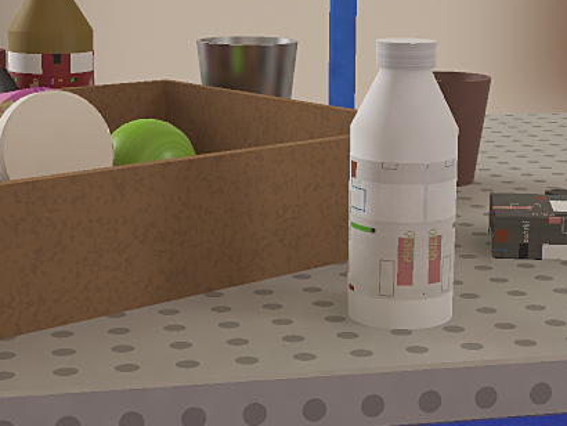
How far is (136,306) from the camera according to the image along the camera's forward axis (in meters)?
0.665

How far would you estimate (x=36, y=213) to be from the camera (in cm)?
61.6

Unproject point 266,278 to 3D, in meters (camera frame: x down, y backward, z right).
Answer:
(0.037, -0.721, -0.010)

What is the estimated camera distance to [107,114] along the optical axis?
980mm

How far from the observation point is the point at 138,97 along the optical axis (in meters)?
0.997

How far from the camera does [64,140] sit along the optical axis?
0.766 meters

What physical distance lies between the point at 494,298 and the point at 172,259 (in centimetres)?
17.5

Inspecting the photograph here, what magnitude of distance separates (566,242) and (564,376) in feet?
0.590

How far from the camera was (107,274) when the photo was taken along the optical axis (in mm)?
649

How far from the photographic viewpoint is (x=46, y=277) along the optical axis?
62.6cm

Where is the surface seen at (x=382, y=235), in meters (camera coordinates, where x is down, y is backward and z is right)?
(0.011, -0.624, 0.049)

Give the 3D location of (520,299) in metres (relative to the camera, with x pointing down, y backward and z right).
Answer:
(0.047, -0.684, 0.128)

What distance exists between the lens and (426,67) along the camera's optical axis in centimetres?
61.9

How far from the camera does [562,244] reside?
0.762m
